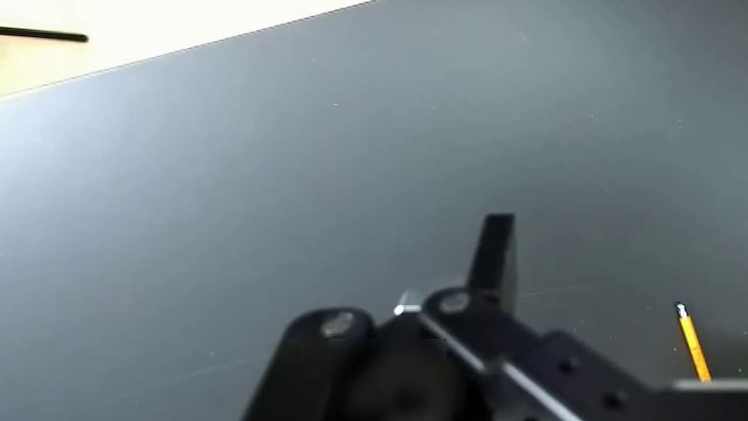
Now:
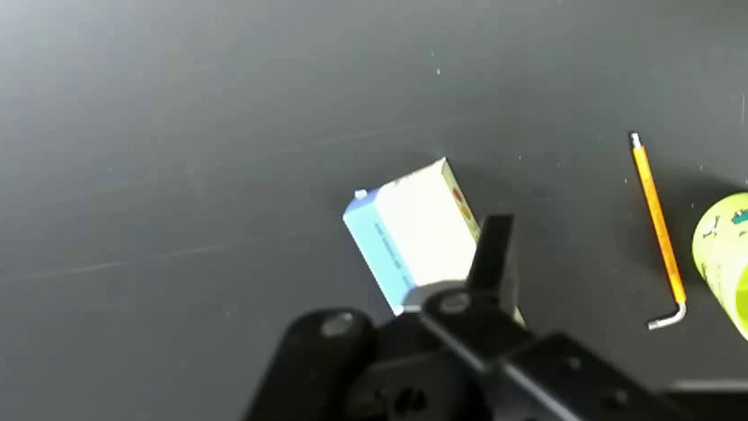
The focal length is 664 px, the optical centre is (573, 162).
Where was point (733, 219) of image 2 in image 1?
out of view
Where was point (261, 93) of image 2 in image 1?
[345, 281]
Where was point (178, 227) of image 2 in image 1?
hidden
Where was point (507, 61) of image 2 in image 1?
[562, 243]
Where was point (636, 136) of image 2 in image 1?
[682, 306]
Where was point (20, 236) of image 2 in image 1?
[129, 417]
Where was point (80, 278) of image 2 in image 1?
out of view
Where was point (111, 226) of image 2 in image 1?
[208, 405]
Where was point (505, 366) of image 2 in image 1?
on the gripper
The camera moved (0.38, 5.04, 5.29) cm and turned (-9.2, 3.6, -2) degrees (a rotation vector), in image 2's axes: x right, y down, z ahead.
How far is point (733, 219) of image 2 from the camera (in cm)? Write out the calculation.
Match in image 1: out of view, so can't triangulate
Estimated depth ≈ 47.0 cm
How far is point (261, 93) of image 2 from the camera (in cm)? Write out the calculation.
Match in image 1: (345, 281)
Lens distortion: small
Without the rotation = (345, 281) rotated by (9.2, -3.6, 2) degrees = (299, 166)
Parallax in y = 166 - 93 = 73 px
Pixels from centre = 166 - 162 = 4 px
Depth = (focal length * move down - pixels from centre * move ahead) / parallax = (664 * 5.04 - 4 * 5.29) / 73 = (3346.56 - 21.16) / 73 = 3325.4 / 73 = 45.6 cm
